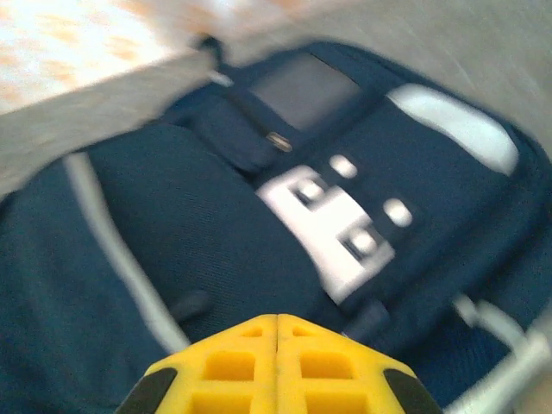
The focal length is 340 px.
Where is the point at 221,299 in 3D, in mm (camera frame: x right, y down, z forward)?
(-40, 66, 232)

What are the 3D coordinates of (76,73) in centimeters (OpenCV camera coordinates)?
(-36.7, -23.6, 60.4)

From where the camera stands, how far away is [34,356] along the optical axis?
200 mm

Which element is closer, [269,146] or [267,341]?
[267,341]

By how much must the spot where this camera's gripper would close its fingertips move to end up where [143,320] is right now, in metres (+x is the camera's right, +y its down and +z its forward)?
(-0.076, 0.029, 0.092)

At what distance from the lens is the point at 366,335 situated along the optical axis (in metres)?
0.214

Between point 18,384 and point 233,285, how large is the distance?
137 mm

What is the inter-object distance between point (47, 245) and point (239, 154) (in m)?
0.157

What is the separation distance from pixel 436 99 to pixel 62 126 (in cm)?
58.7

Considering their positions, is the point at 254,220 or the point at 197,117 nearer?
the point at 254,220

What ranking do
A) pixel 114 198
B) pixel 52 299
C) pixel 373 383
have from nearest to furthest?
1. pixel 373 383
2. pixel 52 299
3. pixel 114 198

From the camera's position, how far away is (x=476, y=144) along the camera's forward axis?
9.85 inches

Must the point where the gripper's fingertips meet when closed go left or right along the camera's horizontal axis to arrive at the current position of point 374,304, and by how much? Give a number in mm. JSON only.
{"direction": "right", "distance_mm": 62}

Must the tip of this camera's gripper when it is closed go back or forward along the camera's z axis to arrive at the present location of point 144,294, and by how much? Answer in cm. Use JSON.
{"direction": "forward", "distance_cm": 9.7}

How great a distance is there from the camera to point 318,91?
0.335 meters

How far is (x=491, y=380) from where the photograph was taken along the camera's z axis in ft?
0.706

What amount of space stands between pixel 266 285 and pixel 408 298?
95 mm

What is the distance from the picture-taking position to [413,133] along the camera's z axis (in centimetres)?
27.0

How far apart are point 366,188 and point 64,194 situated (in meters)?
0.224

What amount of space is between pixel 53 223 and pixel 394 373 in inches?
9.61

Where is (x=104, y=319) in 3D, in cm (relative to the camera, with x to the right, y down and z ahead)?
(-10.0, 6.6, 19.2)

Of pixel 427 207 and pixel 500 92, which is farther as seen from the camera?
pixel 500 92

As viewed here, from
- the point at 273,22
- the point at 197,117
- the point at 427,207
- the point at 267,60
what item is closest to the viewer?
the point at 427,207

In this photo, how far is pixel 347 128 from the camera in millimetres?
298

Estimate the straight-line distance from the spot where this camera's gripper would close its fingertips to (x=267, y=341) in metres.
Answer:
0.020

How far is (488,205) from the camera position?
0.228 metres

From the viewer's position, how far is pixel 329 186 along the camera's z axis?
10.59 inches
